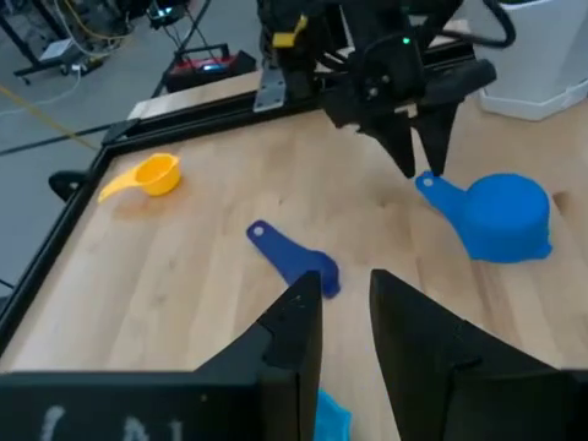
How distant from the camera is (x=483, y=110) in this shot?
49.6 centimetres

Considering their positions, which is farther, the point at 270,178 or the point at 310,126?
the point at 310,126

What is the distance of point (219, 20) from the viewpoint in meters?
3.392

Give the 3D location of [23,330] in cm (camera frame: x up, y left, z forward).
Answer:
(-13.4, 33.0, 49.4)

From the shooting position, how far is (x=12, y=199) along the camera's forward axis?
2.569m

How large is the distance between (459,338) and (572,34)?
453 millimetres

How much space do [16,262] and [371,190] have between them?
2232mm

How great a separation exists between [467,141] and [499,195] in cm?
14.5

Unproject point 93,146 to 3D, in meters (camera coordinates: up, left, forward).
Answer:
(0.489, 1.318, 2.661)

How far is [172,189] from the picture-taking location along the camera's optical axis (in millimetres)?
592

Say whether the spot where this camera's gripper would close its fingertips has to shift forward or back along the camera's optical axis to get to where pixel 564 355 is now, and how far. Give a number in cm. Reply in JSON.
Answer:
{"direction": "forward", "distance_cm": 17.8}

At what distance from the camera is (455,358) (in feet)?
0.195

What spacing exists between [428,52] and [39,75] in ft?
15.166

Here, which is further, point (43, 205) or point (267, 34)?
point (43, 205)

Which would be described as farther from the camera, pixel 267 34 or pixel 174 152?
pixel 174 152

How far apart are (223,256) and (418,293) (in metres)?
0.399

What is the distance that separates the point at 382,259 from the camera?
1.302ft

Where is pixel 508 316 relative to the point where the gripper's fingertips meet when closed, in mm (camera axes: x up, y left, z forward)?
(-59, -164, 211)

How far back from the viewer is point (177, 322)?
0.426m

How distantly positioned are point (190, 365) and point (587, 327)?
0.344 meters

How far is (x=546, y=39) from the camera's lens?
390 mm

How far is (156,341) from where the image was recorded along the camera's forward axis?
41.9 cm

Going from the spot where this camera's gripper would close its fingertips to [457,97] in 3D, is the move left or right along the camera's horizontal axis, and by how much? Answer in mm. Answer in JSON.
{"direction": "right", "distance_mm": 119}

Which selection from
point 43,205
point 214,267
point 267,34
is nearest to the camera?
point 214,267

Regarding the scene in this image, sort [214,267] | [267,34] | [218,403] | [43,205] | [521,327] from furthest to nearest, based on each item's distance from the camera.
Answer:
[43,205], [267,34], [214,267], [521,327], [218,403]

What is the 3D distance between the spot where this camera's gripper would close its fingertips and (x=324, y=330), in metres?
0.270

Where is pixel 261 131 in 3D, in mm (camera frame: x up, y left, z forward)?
(138, 50, 622)
